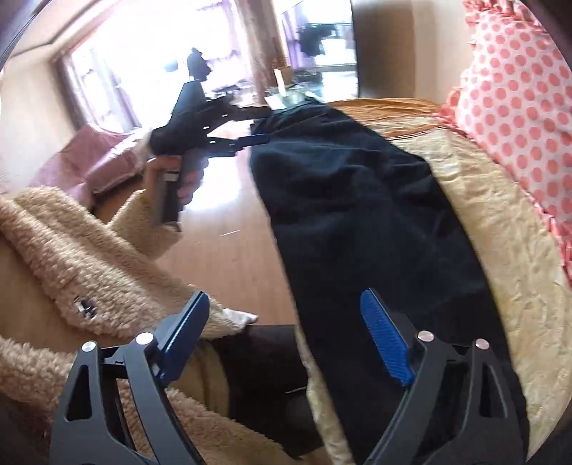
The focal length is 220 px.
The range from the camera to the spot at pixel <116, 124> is 307.3 cm.
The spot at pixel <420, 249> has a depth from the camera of 21.5 cm.
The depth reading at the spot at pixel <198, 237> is 148.2 cm.
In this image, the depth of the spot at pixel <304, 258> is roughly 24.0 cm.
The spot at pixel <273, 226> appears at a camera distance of 28.5 cm.
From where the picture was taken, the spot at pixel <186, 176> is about 27.0 cm away.
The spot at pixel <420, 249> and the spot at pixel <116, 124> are 508.6 cm apart.
